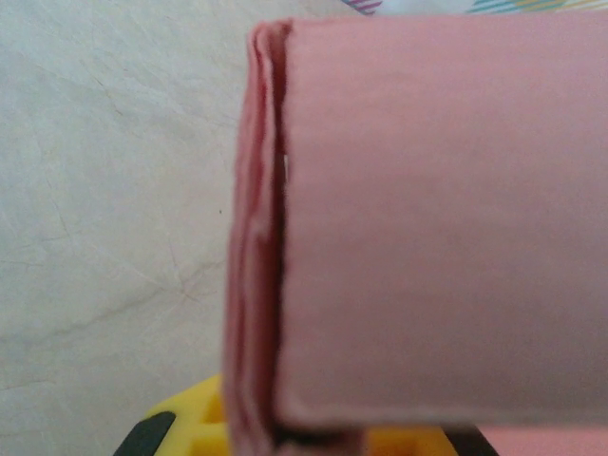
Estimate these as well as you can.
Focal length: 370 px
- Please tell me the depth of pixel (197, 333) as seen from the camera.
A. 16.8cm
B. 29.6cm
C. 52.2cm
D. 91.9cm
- A.
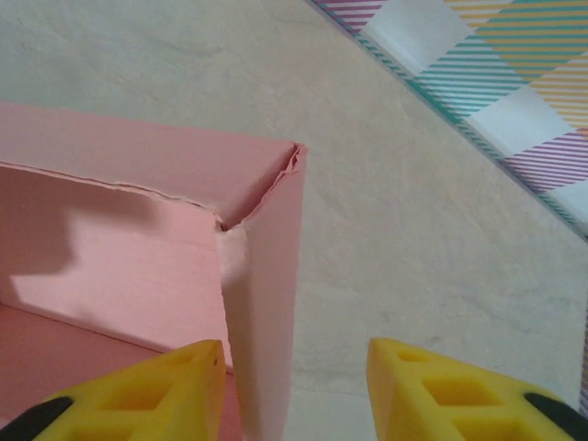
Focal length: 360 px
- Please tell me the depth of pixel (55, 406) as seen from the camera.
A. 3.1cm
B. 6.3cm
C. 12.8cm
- B.
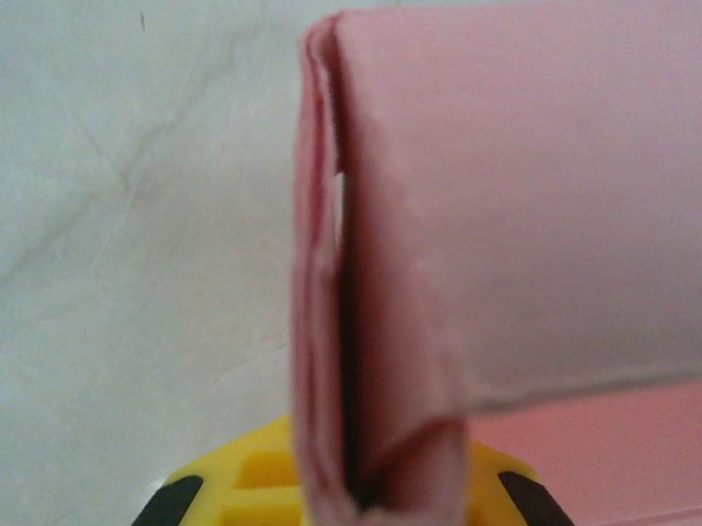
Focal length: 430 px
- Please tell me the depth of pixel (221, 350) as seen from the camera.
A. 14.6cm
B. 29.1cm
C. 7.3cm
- A.
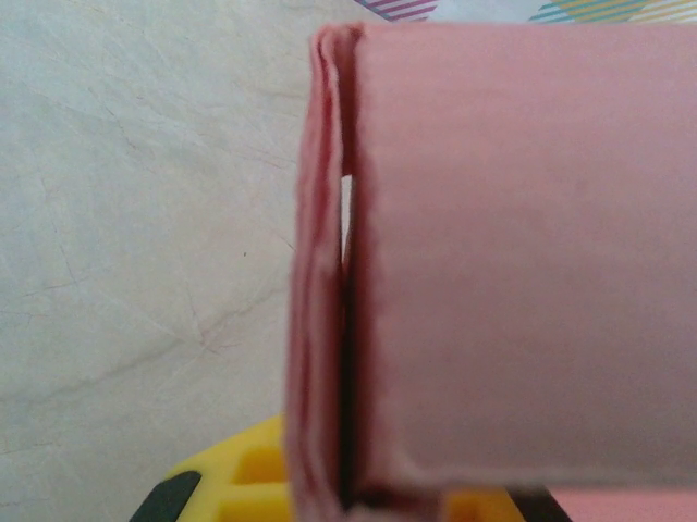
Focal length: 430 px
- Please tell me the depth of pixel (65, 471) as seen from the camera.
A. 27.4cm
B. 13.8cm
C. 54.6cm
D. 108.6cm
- B.
